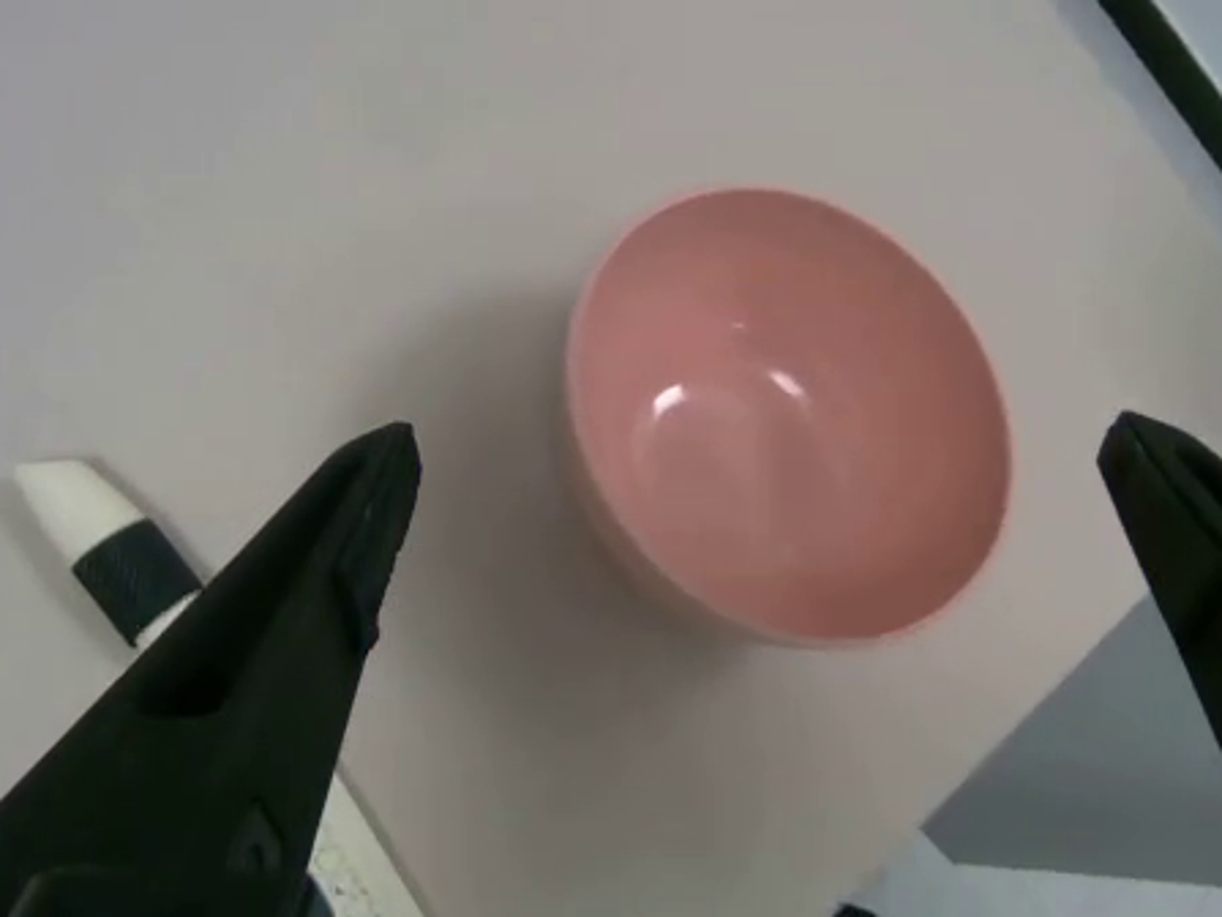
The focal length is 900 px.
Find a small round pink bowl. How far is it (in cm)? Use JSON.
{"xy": [786, 410], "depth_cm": 34.3}
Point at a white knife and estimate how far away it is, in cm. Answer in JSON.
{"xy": [69, 506], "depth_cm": 24.7}
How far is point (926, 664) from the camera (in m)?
0.348
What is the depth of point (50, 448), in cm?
26.2
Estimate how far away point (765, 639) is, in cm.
24.8
